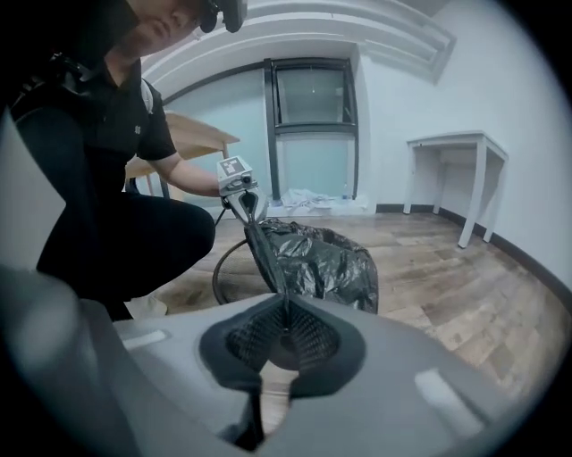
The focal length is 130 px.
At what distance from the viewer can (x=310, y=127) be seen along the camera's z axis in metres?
1.256

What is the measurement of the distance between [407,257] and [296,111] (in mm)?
1893

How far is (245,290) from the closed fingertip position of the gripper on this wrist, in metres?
0.461

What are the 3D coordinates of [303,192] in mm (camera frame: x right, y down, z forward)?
(189, -411, 1505)

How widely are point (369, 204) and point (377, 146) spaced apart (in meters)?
0.568

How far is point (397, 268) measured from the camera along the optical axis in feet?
1.700

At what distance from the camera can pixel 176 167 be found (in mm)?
366

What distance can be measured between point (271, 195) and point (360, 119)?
1.328 meters

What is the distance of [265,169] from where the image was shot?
1.483m

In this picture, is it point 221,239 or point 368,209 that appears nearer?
point 221,239

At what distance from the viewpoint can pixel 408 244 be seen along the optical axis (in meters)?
0.686

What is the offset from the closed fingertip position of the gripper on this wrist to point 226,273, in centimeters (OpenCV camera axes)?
(-27.9, 16.3, 48.4)

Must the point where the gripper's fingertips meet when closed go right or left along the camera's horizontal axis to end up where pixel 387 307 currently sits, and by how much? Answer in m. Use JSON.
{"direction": "right", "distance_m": 0.349}

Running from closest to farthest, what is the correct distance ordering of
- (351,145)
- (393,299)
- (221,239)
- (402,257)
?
(393,299)
(402,257)
(221,239)
(351,145)

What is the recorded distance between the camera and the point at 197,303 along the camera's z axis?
0.422 metres

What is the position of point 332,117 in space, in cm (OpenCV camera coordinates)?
(56.9, -140.3, 136.9)

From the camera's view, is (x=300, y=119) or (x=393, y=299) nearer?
(x=393, y=299)

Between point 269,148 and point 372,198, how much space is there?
1.214 meters

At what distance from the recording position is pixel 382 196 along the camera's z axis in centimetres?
122.0

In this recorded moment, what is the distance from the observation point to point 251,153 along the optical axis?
4.697 feet

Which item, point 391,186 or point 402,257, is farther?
point 391,186

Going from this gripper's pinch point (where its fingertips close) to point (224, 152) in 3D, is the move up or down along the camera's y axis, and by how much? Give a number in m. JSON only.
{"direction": "up", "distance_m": 0.724}

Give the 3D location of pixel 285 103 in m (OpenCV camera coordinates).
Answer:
(-0.017, -1.562, 1.333)

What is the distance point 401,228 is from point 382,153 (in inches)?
29.89

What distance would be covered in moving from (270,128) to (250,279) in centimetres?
150.4

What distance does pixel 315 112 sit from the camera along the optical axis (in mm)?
1356

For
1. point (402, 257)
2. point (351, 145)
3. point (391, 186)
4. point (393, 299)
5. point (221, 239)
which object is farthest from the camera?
point (351, 145)
